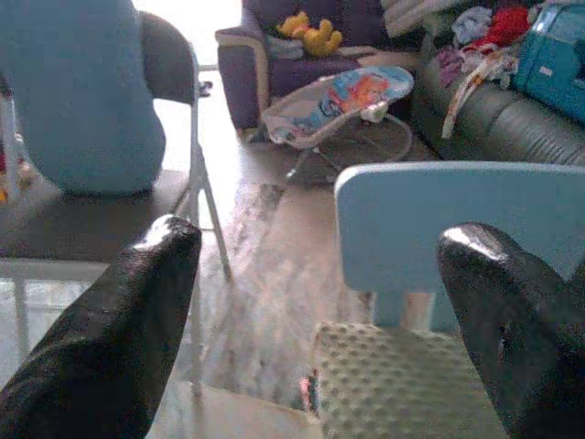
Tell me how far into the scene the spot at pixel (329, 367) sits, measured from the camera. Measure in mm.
497
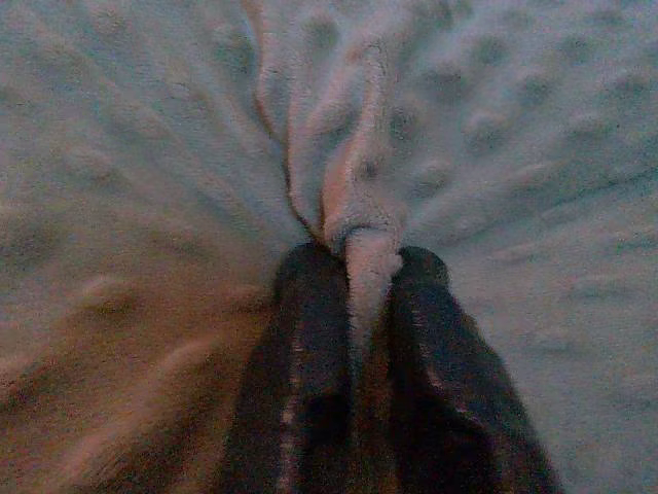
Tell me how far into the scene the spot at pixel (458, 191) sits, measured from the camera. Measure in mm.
106
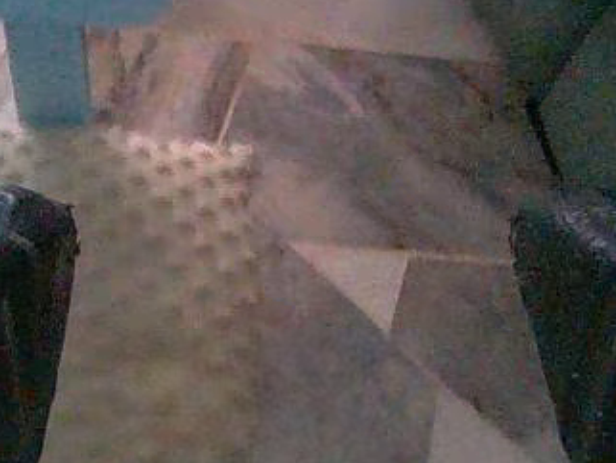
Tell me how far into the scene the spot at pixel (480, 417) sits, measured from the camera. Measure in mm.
840
